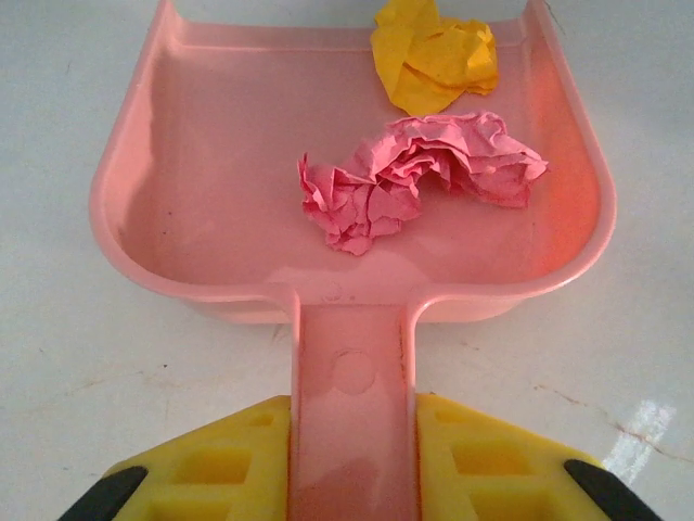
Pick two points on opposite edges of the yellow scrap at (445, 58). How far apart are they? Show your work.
True size ≈ 4.3 cm
Endpoints: (373, 58), (496, 58)
Apparent size = 496 − 373 = 123 px
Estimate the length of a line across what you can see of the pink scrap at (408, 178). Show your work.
True size ≈ 7.2 cm
Endpoints: (303, 210), (523, 145)
Apparent size = √((523 − 303)² + (210 − 145)²) = 229 px
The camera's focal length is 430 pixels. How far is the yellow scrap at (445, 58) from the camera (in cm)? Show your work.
Distance from the camera = focal length × true size / apparent size = 430 × 4.3 / 123 = 15.0 cm
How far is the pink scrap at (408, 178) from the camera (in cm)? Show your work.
Distance from the camera = focal length × true size / apparent size = 430 × 7.2 / 229 = 13.5 cm
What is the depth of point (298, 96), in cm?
16.0
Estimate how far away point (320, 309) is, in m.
0.094
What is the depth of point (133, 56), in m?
0.179
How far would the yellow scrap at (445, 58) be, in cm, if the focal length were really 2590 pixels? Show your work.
Distance from the camera = focal length × true size / apparent size = 2590 × 4.3 / 123 = 90.5 cm
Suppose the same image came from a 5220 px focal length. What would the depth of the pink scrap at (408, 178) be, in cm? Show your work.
Distance from the camera = focal length × true size / apparent size = 5220 × 7.2 / 229 = 164.1 cm
